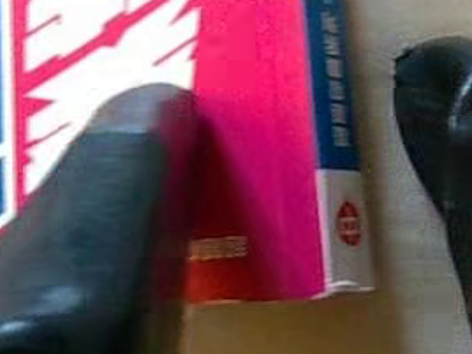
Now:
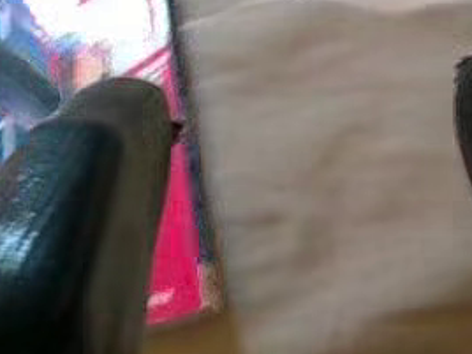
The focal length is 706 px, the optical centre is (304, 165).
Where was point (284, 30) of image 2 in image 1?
out of view
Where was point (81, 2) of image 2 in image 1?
out of view
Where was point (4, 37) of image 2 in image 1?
out of view
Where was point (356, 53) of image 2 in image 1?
out of view
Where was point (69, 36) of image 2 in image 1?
out of view
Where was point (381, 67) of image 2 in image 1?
out of view
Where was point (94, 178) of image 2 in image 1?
on the gripper
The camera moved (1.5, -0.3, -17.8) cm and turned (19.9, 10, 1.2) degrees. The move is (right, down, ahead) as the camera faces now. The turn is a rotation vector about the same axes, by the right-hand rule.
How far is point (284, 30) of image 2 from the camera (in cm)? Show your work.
Match in image 1: out of view, so can't triangulate
Depth ≈ 30.2 cm
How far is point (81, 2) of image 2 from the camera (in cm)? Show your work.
Match in image 1: out of view, so can't triangulate
Depth ≈ 31.2 cm
